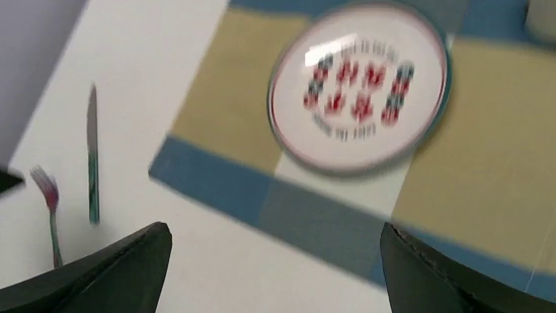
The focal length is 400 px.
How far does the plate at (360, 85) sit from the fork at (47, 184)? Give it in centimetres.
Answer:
52.0 cm.
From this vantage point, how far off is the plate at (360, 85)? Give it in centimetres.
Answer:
43.4 cm.
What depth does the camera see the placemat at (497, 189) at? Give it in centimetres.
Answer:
35.2 cm.
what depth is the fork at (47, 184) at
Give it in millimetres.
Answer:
632 mm.
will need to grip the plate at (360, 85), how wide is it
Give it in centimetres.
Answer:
20.0 cm.
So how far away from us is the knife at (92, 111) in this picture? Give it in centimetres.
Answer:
62.9 cm.
